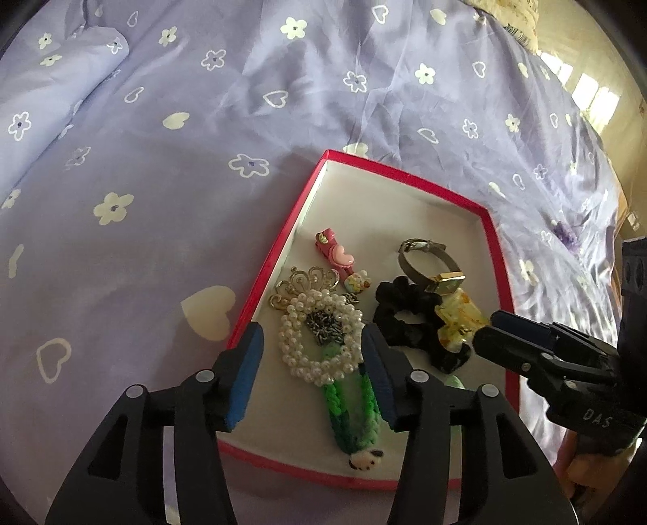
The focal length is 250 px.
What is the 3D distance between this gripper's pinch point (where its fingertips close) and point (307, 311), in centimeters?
3.0

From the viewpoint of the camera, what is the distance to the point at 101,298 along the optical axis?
0.438 ft

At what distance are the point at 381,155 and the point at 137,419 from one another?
34.6cm

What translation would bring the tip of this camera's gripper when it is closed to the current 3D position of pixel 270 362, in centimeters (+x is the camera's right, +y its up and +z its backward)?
(-2.5, -2.6, -1.6)

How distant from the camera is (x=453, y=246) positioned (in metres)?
0.233

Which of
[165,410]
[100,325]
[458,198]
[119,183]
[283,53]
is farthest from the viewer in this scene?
[283,53]

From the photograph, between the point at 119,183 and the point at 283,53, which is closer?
the point at 119,183

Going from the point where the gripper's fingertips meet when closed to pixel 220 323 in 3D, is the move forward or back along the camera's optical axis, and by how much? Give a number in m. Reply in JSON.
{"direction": "forward", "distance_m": 0.020}

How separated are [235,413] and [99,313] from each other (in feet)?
0.459

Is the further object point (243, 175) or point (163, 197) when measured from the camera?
point (243, 175)

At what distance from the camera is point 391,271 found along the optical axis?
0.206 m

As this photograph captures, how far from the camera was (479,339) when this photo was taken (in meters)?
0.115

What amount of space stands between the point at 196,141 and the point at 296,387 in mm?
267

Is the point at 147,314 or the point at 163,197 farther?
the point at 163,197

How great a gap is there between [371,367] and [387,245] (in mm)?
147

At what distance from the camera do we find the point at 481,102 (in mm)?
339

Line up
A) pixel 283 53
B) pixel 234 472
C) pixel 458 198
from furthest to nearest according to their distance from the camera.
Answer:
pixel 283 53, pixel 458 198, pixel 234 472

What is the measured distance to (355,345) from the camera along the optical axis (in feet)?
0.459

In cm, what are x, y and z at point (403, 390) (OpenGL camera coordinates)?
(3.0, -4.2, -7.2)

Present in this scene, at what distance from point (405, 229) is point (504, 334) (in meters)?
0.153

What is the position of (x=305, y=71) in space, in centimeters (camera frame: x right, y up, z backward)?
(-1.0, 29.7, -29.6)

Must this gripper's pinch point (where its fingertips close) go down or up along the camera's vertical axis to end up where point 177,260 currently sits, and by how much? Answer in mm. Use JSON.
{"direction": "up", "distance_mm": 39}

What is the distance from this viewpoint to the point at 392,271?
0.674 ft

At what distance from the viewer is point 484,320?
0.481 feet

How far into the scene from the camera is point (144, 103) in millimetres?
252

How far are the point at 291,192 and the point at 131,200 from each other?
156mm

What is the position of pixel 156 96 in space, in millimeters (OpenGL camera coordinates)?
(-238, 260, -260)
